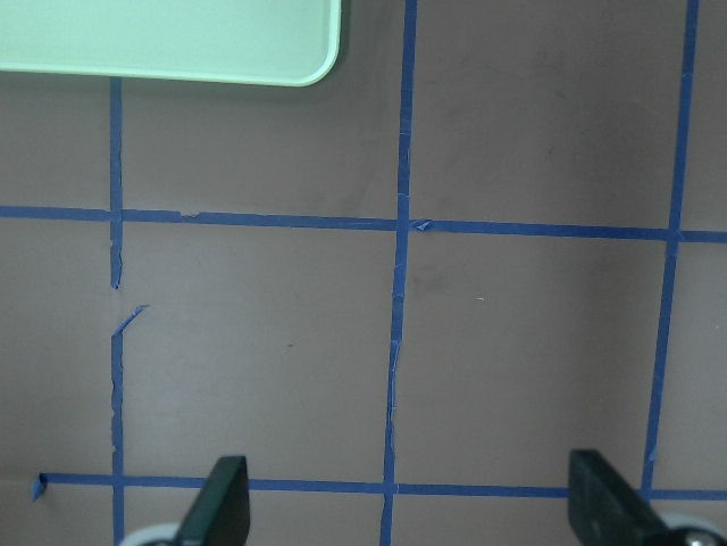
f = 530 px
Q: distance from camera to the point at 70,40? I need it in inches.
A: 16.9
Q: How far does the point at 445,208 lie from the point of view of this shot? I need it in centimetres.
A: 45.2
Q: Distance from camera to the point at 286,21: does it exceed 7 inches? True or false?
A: true
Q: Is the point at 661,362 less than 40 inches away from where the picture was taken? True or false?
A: true
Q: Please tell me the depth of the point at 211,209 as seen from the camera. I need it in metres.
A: 0.448
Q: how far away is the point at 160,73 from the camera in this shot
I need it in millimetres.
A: 426
